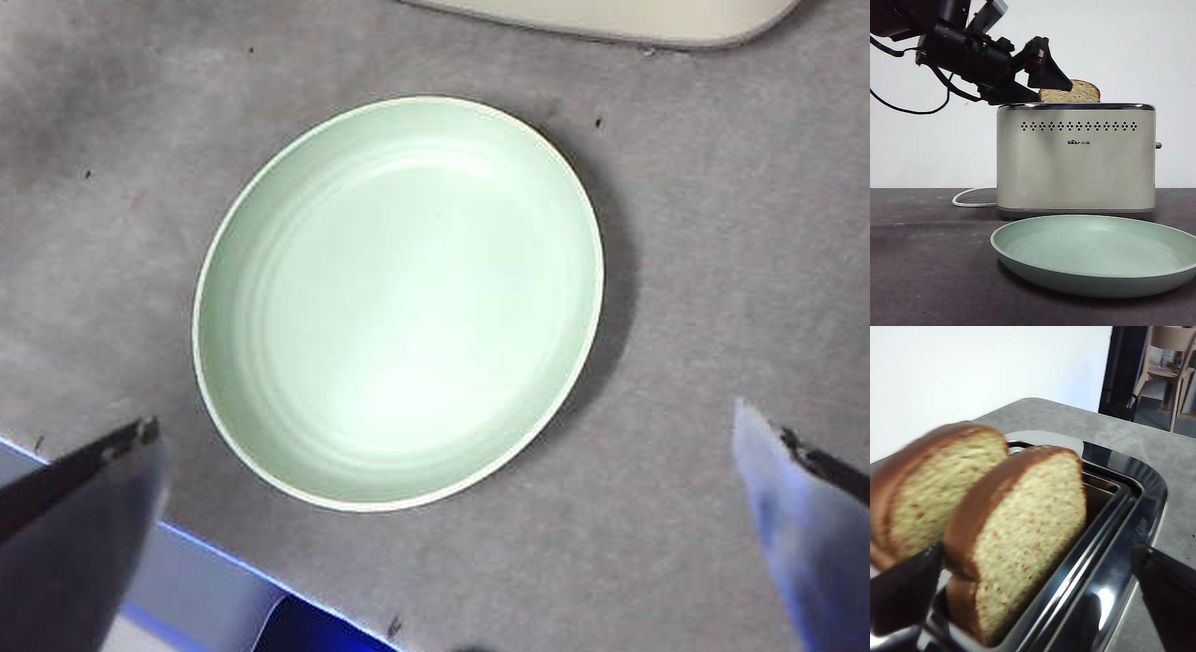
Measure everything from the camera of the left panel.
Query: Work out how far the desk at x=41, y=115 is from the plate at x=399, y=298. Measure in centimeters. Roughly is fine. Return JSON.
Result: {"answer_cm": 28}
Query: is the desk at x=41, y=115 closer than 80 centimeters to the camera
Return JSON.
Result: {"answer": true}
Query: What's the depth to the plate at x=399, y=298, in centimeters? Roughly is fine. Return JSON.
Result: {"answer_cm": 39}
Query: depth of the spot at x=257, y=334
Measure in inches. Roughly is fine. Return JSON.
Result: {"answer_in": 16}
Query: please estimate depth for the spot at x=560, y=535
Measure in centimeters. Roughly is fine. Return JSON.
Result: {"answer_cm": 35}
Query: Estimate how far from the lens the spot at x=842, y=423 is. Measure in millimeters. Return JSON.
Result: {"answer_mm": 321}
